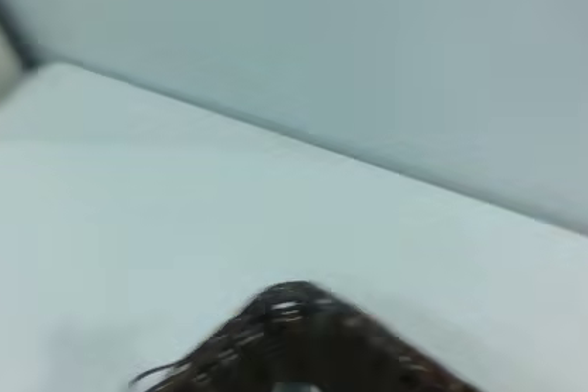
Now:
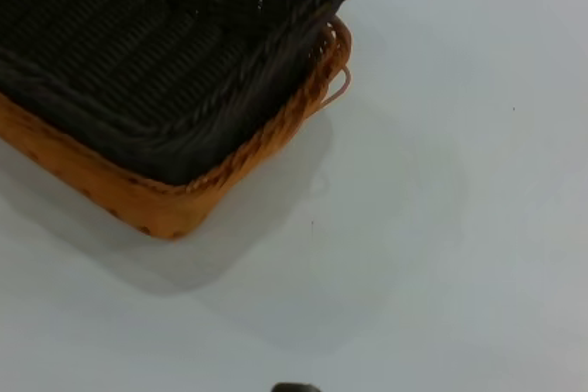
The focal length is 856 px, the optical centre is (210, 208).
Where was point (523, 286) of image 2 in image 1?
out of view
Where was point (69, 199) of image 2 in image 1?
out of view
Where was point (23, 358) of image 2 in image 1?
out of view
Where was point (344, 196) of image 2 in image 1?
out of view
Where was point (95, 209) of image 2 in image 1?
out of view
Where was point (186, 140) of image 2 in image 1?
out of view
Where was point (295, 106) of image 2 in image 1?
out of view
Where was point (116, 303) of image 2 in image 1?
out of view
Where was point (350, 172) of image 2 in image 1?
out of view
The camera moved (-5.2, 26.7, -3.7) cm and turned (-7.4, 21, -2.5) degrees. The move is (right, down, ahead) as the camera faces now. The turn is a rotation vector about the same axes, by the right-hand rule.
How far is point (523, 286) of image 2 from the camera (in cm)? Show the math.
In image 1: out of view, so can't triangulate
Depth ≈ 54.1 cm
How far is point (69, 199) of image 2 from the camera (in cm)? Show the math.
In image 1: out of view, so can't triangulate
Depth ≈ 56.2 cm
